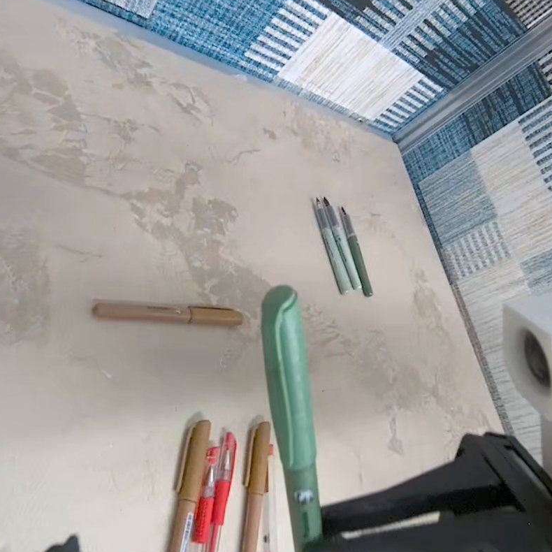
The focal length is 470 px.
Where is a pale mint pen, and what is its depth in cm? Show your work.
Position in the image: (323, 221)
Endpoints: (317, 199), (346, 291)
Apparent size = √((346 - 317)² + (291 - 199)²) = 96 px
Real size ≈ 12.1 cm
Depth = focal length × real size / apparent size = 470 × 12.1 / 96 = 59.2 cm
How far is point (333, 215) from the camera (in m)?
0.620
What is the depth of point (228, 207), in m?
0.497
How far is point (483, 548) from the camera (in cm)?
8.7
